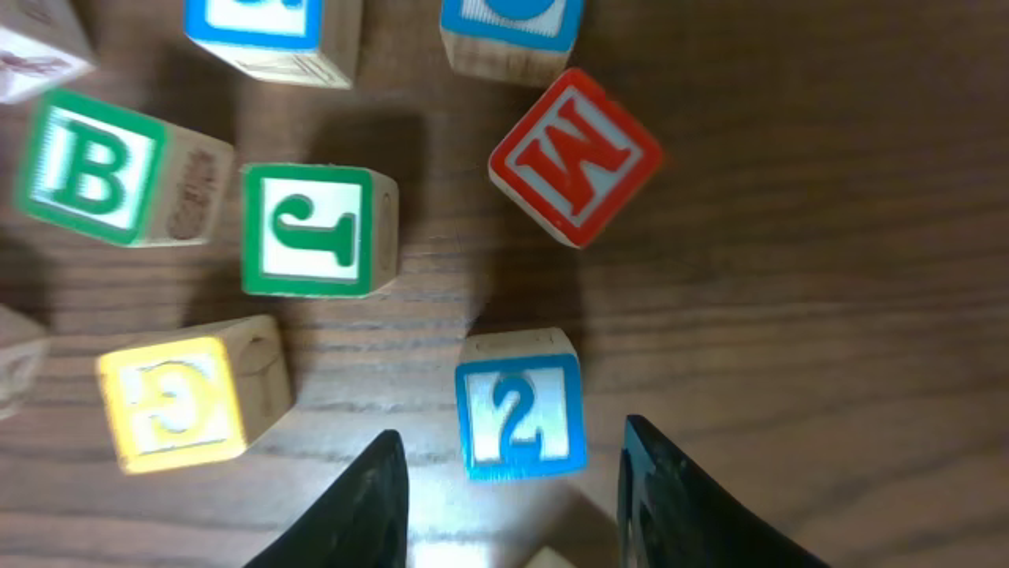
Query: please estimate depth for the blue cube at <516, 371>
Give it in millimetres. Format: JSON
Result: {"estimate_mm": 121}
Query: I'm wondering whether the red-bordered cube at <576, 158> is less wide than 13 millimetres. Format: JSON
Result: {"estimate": false}
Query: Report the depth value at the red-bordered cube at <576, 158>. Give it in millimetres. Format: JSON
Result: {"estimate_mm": 116}
